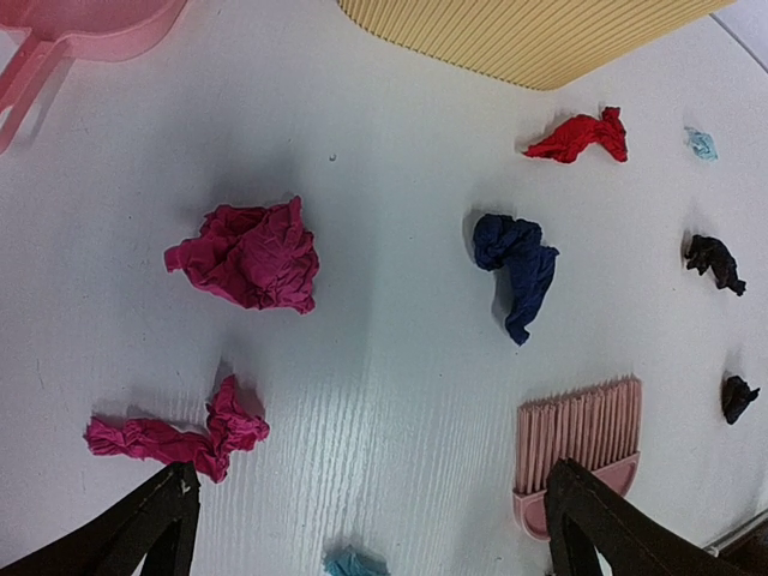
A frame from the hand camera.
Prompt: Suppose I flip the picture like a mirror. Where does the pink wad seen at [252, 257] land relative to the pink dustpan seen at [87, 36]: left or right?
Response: left

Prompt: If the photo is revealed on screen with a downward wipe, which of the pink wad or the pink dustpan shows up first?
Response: the pink dustpan

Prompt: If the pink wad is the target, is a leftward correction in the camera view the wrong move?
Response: no

